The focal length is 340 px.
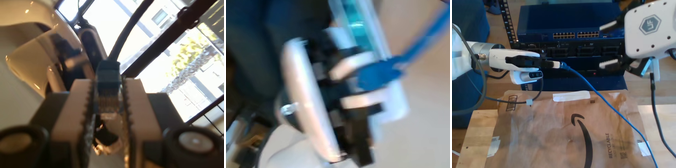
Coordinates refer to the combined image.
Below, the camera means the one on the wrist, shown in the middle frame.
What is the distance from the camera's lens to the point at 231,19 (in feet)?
4.109

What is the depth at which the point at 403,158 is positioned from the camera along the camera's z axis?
1.284 meters

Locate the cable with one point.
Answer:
(435,28)

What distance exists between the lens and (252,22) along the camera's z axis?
1284mm

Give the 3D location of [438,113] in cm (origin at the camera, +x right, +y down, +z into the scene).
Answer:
(37.8, 11.0, 130.8)

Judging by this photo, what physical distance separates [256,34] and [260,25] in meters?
0.036

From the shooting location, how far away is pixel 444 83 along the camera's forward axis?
134.3 cm

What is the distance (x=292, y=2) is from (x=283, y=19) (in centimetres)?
7.6

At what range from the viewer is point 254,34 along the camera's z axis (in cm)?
131.0

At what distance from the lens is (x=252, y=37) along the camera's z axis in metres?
1.312

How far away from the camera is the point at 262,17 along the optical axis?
1.309 meters

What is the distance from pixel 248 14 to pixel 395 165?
778mm

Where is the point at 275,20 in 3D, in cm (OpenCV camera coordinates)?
(-23.2, -23.5, 128.0)

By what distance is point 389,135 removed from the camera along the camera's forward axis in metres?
1.331
